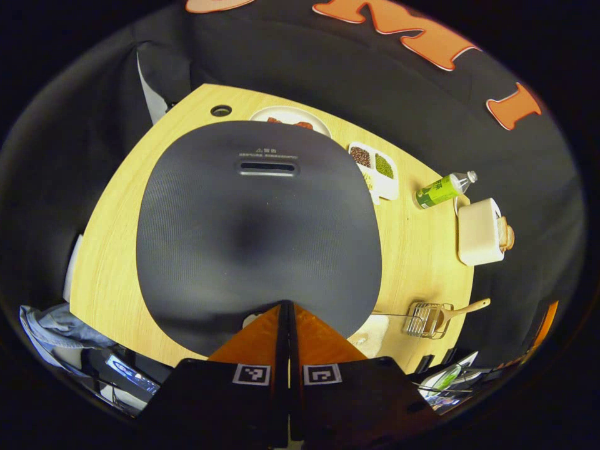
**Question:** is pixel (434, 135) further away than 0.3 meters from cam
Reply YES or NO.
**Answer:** YES

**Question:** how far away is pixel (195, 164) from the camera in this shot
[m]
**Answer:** 0.141 meters

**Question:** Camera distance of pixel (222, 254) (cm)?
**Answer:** 13.3 centimeters

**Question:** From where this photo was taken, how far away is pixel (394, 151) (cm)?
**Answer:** 56.3 centimeters

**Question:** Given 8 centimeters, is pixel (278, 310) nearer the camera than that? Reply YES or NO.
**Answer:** NO

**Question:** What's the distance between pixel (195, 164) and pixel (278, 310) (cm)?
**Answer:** 14.5 centimeters

